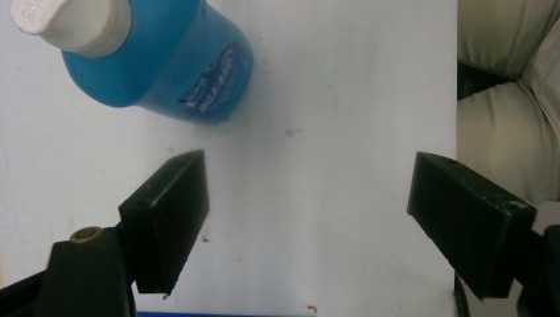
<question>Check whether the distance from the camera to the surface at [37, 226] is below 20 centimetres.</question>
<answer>No.</answer>
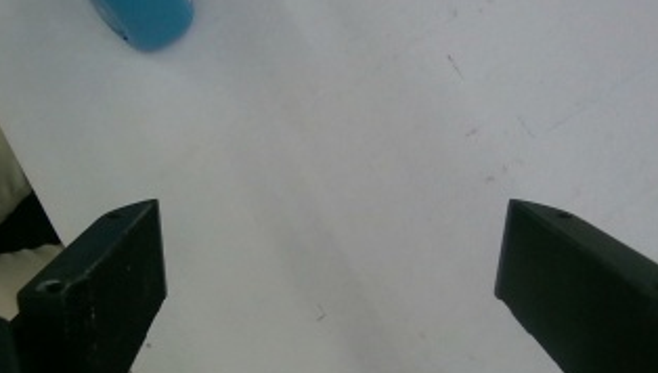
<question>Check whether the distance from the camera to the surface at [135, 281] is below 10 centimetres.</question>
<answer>Yes.</answer>
